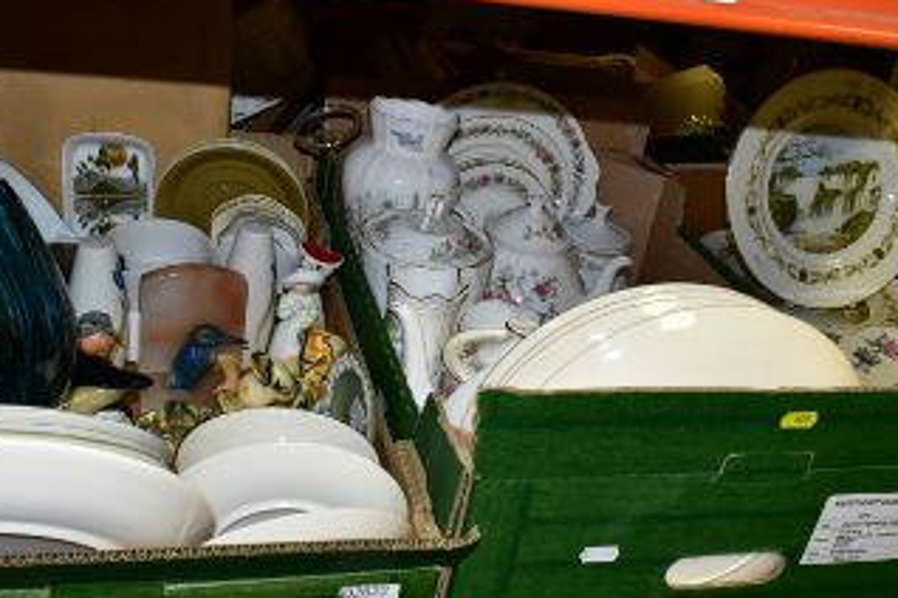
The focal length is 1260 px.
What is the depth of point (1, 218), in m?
1.02
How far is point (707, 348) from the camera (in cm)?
99.2
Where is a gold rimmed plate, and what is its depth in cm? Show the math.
Location: (831, 190)
Edge pixels: (803, 306), (854, 71)
Apparent size = √((854 - 803)² + (306 - 71)²) = 240 px
Real size ≈ 26.0 cm
Depth = focal length · real size / apparent size = 1260 · 26.0 / 240 = 136.5 cm
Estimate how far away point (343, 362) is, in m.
1.12
